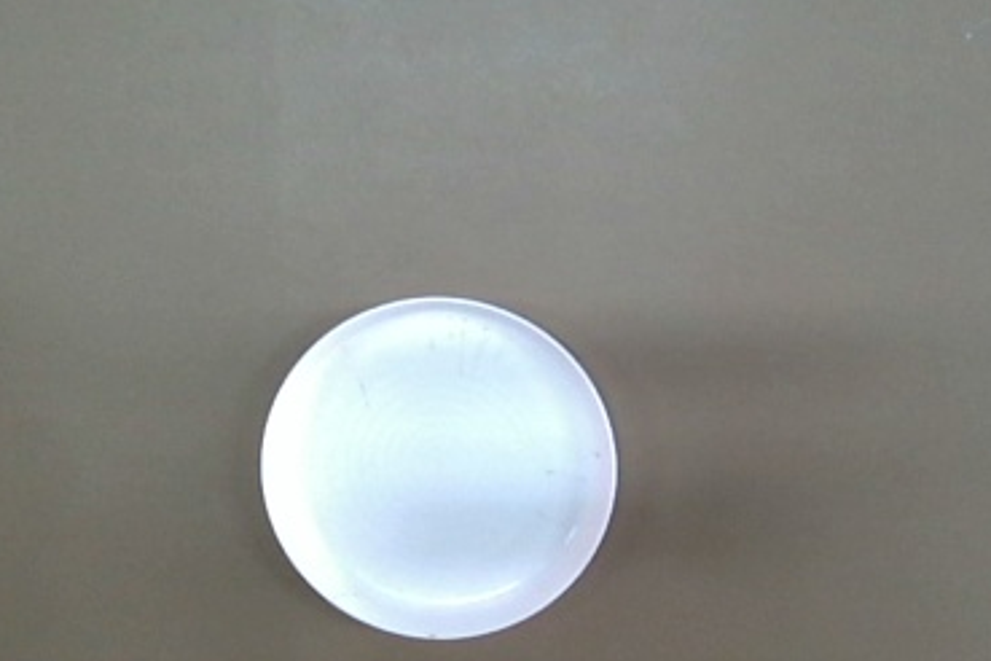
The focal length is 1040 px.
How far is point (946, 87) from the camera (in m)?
0.521
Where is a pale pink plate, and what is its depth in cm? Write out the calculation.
Pixel: (439, 466)
Endpoints: (261, 470), (619, 470)
Span in the image = 619 - 261 = 358 px
Actual span ≈ 18.7 cm
Depth = focal length · actual span / span in the image = 1040 · 18.7 / 358 = 54.3 cm
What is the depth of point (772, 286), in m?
0.542
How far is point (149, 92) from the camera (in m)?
0.516
